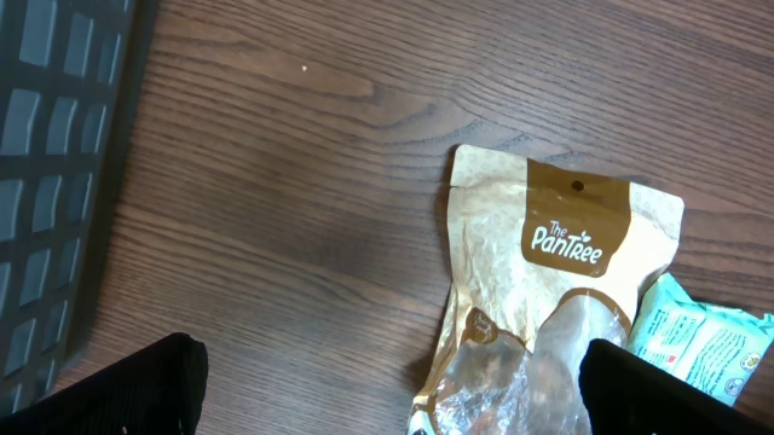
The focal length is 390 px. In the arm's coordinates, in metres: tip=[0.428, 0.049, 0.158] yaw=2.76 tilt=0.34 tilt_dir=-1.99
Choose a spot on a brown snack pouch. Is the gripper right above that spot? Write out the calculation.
Brown snack pouch: pixel (565, 235)
Going straight down, the gripper lands at: (384, 241)
Gap right in the picture ≈ 0.105 m
Gap up in the picture ≈ 0.010 m
Picture right, in the arm's axes = (cos(yaw), sin(yaw)) = (cos(2.76), sin(2.76)) = (-0.928, 0.372)
Picture up, in the arm's axes = (-sin(yaw), cos(yaw)) = (-0.372, -0.928)
Move = gap right * picture right + gap up * picture up = 0.105 * (-0.928, 0.372) + 0.010 * (-0.372, -0.928) = (-0.101, 0.030) m
New position = tip + move = (0.428, 0.049) + (-0.101, 0.030) = (0.327, 0.079) m
Length of the move = sqrt((-0.101)^2 + 0.030^2) = 0.105 m
Lined up (within 0.02 m)? 0.105 >= 0.02, so no
